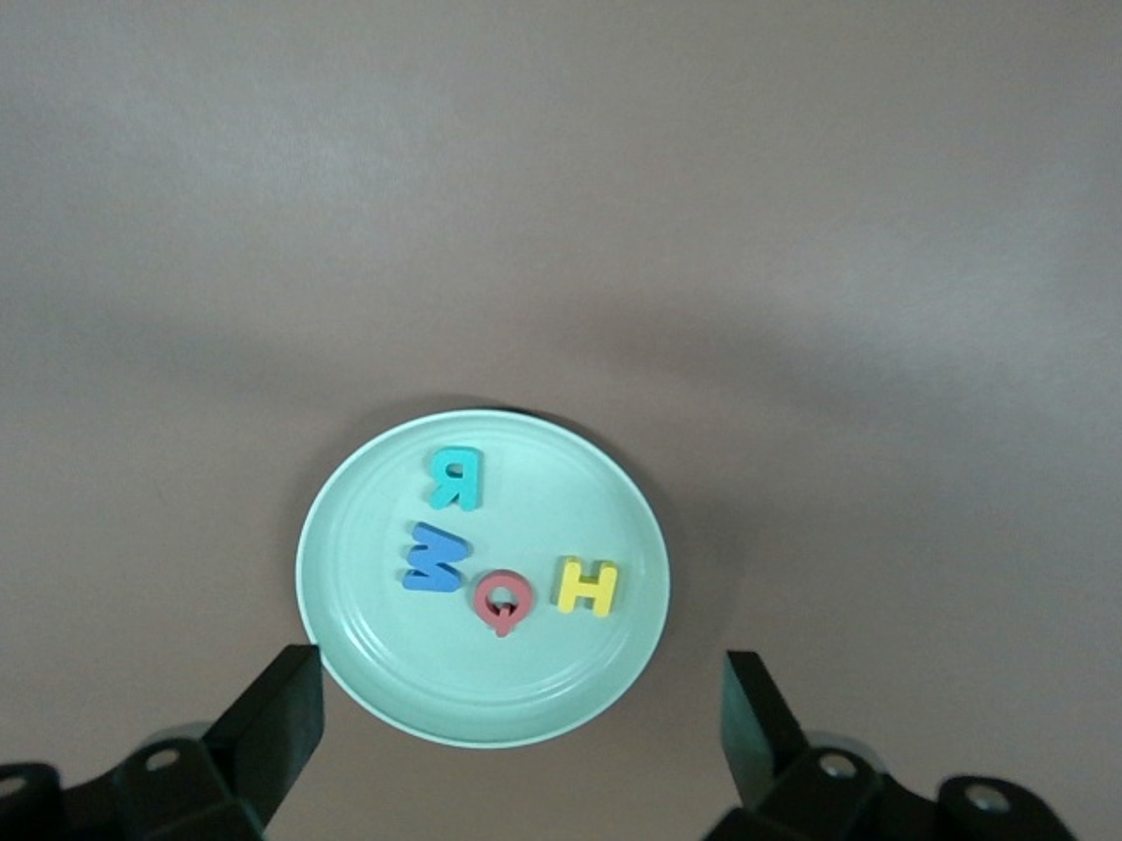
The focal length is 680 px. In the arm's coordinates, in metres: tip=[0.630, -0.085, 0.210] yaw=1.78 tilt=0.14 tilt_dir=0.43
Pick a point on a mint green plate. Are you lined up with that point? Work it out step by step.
Mint green plate: at (414, 656)
Spot straight below the gripper: (535, 457)
Offset right in the picture: about -0.074 m
Offset up in the picture: about -0.120 m
Picture right, in the arm's axes = (cos(yaw), sin(yaw)) = (cos(1.78), sin(1.78)) = (-0.208, 0.978)
Picture up, in the arm's axes = (-sin(yaw), cos(yaw)) = (-0.978, -0.208)
Move = offset right * picture right + offset up * picture up = -0.074 * (-0.208, 0.978) + (-0.120) * (-0.978, -0.208) = (0.133, -0.047) m
Goal = tip + move = (0.630, -0.085) + (0.133, -0.047) = (0.763, -0.132) m
Length of the move = sqrt(0.133^2 + (-0.047)^2) = 0.141 m
Lined up (within 0.02 m)? 0.141 >= 0.02, so no
